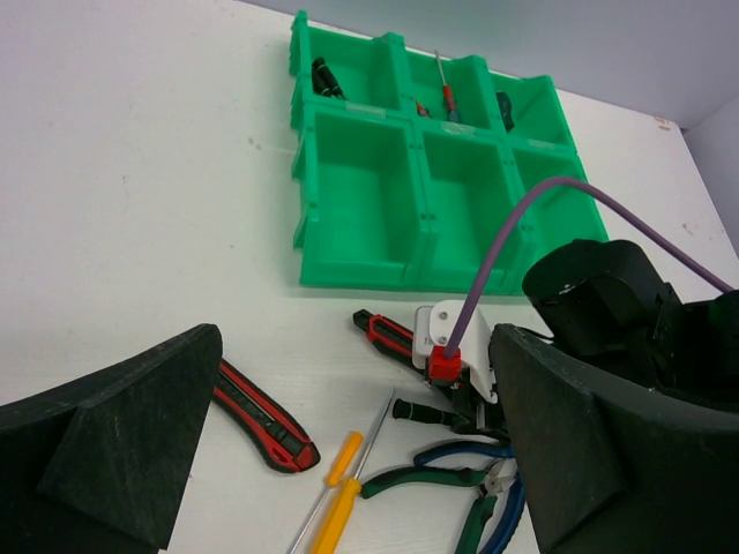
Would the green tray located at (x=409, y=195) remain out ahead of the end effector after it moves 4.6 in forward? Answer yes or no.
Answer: Yes
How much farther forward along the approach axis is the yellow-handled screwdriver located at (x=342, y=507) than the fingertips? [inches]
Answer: The yellow-handled screwdriver located at (x=342, y=507) is 0.4 in ahead.
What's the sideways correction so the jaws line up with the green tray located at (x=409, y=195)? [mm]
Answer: Maybe 44 mm right.
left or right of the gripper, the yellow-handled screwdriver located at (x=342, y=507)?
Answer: The answer is left.
